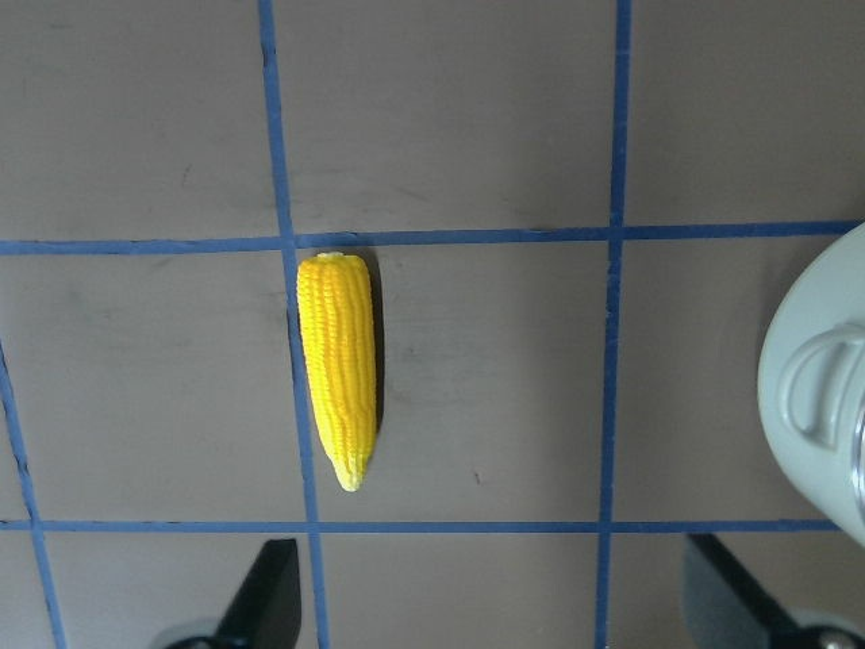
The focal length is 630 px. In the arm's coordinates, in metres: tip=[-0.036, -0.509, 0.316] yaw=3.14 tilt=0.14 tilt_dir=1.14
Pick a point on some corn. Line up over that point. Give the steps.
Corn: pixel (334, 296)
Going straight down, the gripper lands at: (477, 305)
Error right in the picture ≈ -0.097 m
Error up in the picture ≈ 0.016 m
Picture right, in the arm's axes = (cos(yaw), sin(yaw)) = (cos(3.14), sin(3.14)) = (-1.000, 0.002)
Picture up, in the arm's axes = (-sin(yaw), cos(yaw)) = (-0.002, -1.000)
Move = error right × picture right + error up × picture up = -0.097 × (-1.000, 0.002) + 0.016 × (-0.002, -1.000) = (0.097, -0.016) m
Target = tip + move = (-0.036, -0.509) + (0.097, -0.016) = (0.061, -0.525) m
Distance to move = √(0.097² + (-0.016)²) = 0.098 m
Lined up already (within 0.02 m)? 0.098 ≥ 0.02, so no
